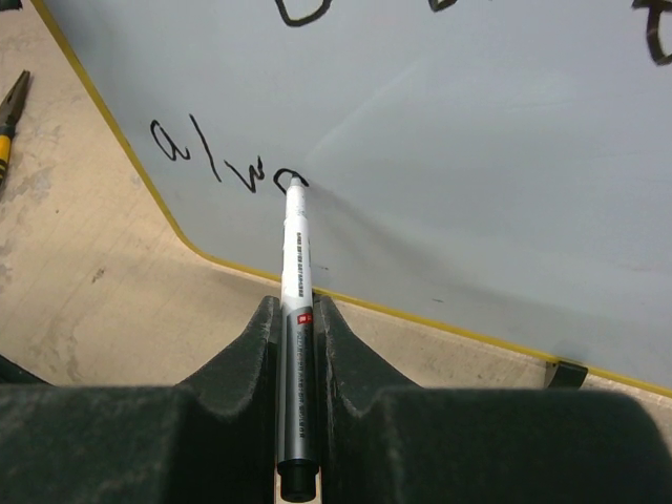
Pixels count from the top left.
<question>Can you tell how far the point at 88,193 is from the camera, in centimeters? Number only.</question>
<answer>38.5</answer>
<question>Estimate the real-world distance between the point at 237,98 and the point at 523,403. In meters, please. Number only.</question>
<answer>0.172</answer>
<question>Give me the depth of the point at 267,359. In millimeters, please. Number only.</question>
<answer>95</answer>
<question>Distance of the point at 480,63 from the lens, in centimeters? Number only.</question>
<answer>13.4</answer>
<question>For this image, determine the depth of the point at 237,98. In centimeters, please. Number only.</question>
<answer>18.1</answer>
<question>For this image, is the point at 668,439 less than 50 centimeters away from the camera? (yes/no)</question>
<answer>yes</answer>
